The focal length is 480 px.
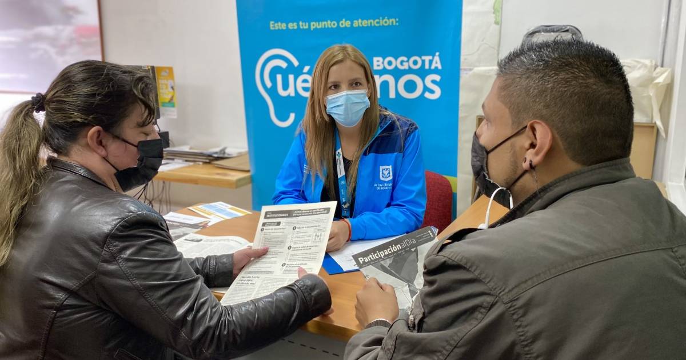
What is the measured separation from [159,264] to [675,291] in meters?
0.96

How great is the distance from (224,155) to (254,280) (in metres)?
2.17

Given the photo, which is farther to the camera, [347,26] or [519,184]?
[347,26]

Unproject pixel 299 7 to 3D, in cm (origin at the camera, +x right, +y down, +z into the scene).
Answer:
(-24, -94, 263)

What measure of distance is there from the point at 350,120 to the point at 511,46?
1.26 metres

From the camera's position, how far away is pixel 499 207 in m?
2.21

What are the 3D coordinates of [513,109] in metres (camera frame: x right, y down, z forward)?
(0.33, -0.14, 0.95)

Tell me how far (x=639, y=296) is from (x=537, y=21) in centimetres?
225

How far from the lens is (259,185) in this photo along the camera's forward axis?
3.01 metres

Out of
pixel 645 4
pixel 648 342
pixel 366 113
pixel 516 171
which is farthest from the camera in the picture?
pixel 645 4

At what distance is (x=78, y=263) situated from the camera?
3.34 ft

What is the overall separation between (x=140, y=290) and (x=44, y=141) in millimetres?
461

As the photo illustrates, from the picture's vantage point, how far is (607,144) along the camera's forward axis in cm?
86

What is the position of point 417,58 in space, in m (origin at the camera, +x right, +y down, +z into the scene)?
(0.38, -0.62, 2.46)

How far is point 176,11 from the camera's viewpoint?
142 inches

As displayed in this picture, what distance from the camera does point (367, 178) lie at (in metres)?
1.94

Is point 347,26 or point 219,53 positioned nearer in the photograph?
point 347,26

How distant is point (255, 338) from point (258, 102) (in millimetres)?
1953

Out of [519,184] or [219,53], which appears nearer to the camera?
[519,184]

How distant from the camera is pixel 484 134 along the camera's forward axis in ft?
3.43

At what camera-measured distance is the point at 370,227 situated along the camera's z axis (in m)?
1.72

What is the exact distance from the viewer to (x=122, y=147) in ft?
4.00

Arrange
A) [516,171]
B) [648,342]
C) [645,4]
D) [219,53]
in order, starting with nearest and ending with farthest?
[648,342] → [516,171] → [645,4] → [219,53]
